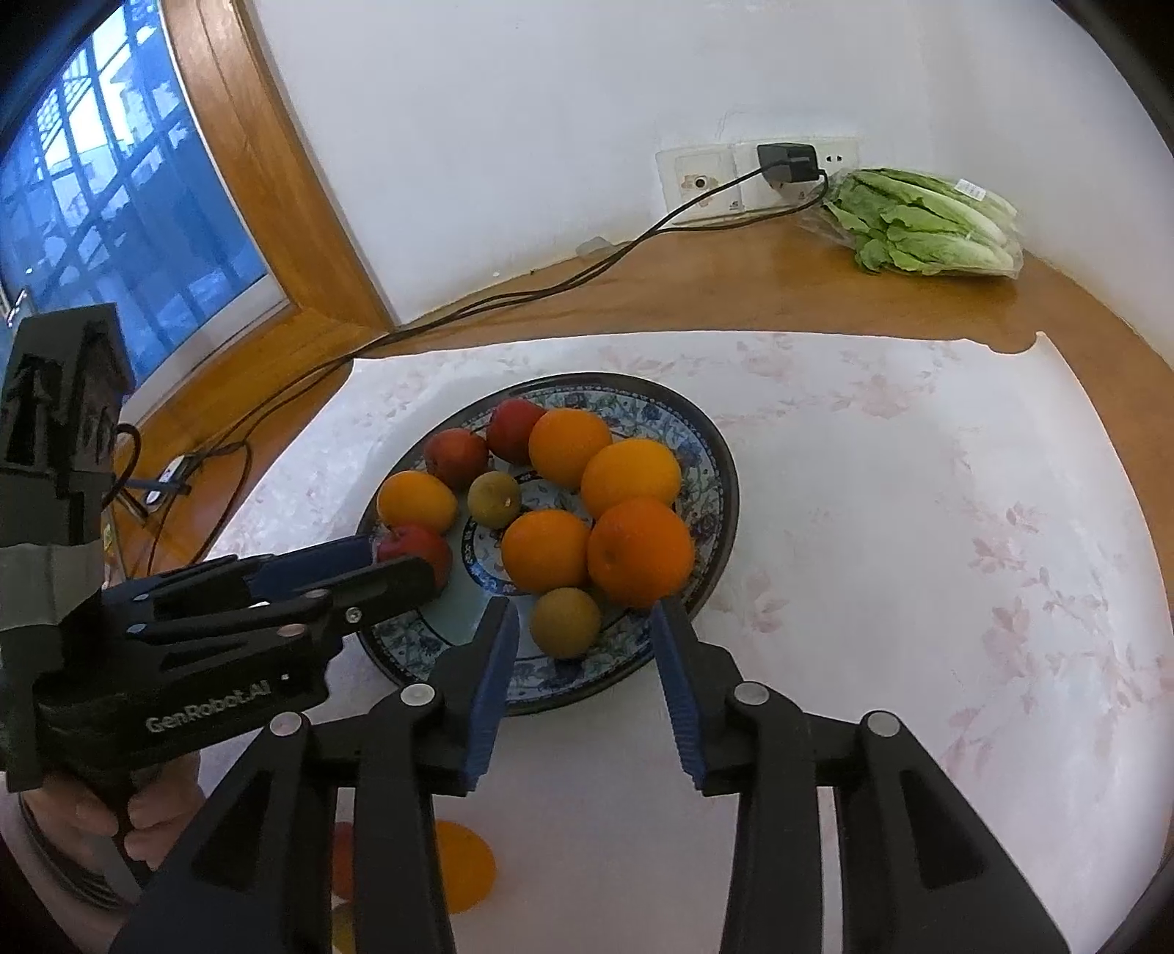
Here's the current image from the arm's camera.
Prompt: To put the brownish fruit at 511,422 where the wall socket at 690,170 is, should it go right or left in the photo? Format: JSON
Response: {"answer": "right"}

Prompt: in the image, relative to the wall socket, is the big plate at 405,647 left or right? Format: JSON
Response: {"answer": "left"}

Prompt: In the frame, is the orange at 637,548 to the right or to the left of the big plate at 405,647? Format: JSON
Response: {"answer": "right"}

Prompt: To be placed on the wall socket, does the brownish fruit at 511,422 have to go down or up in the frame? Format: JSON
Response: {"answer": "up"}

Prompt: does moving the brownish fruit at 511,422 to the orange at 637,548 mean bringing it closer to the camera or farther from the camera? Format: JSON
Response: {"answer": "closer"}

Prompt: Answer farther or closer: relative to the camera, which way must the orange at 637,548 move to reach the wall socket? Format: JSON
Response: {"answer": "farther"}

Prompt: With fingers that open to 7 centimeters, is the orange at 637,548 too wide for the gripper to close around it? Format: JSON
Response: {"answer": false}

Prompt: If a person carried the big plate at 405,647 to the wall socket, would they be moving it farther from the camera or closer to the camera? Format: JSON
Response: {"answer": "farther"}

